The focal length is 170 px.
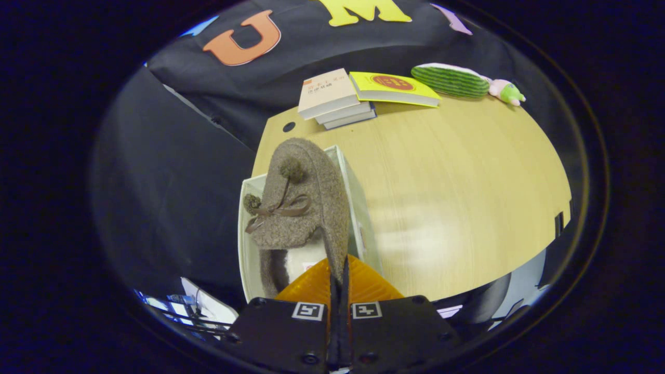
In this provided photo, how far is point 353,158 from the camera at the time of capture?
1.411 ft

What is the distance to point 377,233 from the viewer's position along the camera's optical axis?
0.335 metres

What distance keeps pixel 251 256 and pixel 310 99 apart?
459 mm

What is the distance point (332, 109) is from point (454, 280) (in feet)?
1.772

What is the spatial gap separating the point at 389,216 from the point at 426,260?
0.133m

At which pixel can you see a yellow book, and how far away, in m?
(392,87), 0.379 m

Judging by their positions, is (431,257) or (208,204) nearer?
(431,257)

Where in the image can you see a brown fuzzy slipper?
(306, 208)

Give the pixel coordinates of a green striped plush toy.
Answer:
(452, 81)

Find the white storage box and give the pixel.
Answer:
(355, 192)

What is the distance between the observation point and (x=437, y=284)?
0.817 feet

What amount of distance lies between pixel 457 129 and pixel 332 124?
0.367 metres

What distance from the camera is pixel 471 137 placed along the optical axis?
1.076 feet

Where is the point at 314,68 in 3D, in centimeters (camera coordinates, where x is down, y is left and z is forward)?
(-56.1, 9.9, 48.3)

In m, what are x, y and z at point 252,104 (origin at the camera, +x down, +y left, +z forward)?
(-0.480, 0.407, 0.615)

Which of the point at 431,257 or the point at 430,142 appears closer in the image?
the point at 431,257

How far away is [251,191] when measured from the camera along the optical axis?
0.277 m

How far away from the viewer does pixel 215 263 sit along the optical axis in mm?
664

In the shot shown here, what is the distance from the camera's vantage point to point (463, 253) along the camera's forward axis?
254mm

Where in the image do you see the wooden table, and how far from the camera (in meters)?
(457, 187), 0.310 meters

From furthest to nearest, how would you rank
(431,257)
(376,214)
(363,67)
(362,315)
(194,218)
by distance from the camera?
(194,218)
(363,67)
(376,214)
(431,257)
(362,315)

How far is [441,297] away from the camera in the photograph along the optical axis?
23.2 cm
